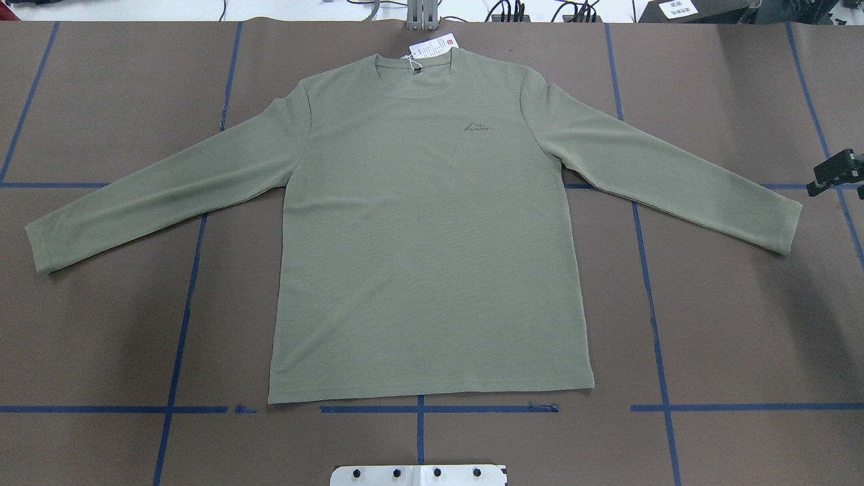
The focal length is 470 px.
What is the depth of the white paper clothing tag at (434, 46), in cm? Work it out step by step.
Endpoints: (411, 54), (456, 39)
Real span: about 10.3 cm
Span in the image = sqrt((456 - 411)^2 + (54 - 39)^2) = 47 px
Distance = focal length * real span / span in the image = 470 * 10.3 / 47 = 103.0 cm
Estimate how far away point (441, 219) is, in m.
0.869
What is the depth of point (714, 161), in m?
0.928
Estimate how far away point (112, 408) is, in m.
0.752
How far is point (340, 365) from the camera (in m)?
0.778
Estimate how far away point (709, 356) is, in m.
0.792
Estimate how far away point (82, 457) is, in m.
0.727
